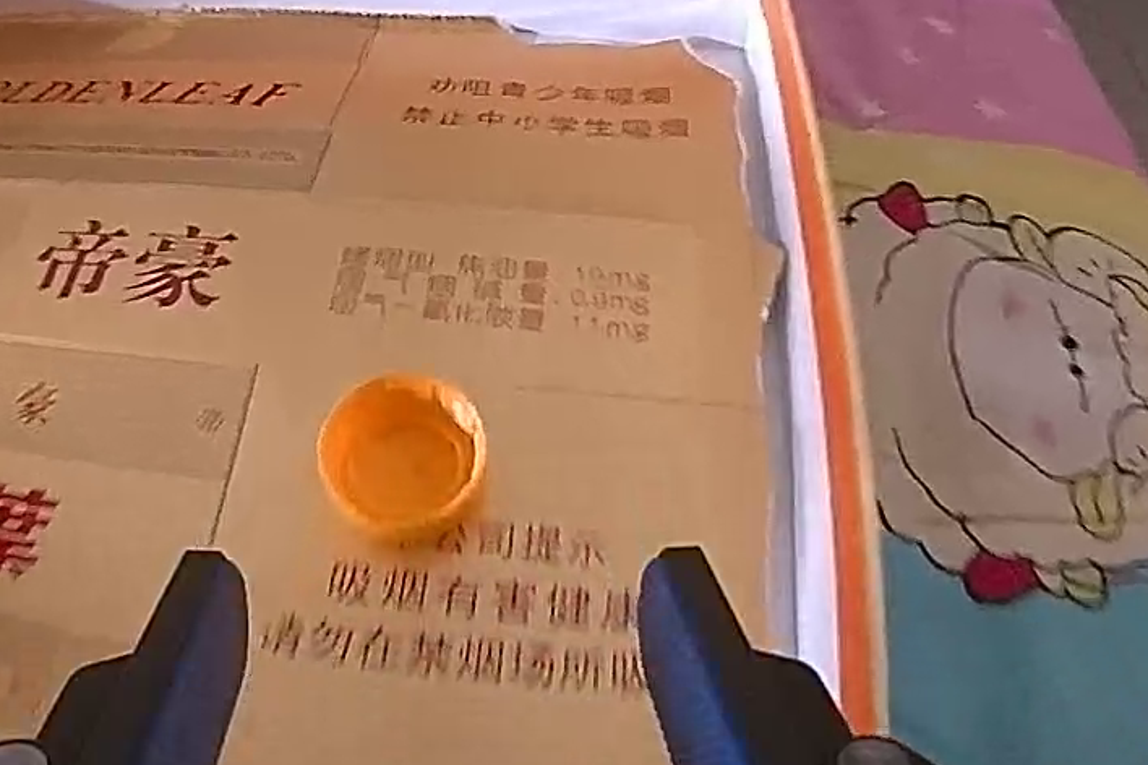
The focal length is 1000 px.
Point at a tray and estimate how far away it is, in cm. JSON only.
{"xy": [801, 221], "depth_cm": 20.4}
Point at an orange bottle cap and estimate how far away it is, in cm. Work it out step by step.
Pixel: (402, 454)
Edges: (316, 460), (487, 460)
Span in the image = 487 − 316 = 171 px
Real span ≈ 3.1 cm
Distance = focal length × real span / span in the image = 1000 × 3.1 / 171 = 18.1 cm
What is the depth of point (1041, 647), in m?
0.160
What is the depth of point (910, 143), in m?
0.256
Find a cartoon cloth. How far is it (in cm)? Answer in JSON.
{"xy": [1028, 350], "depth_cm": 20.7}
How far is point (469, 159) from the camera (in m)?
0.243
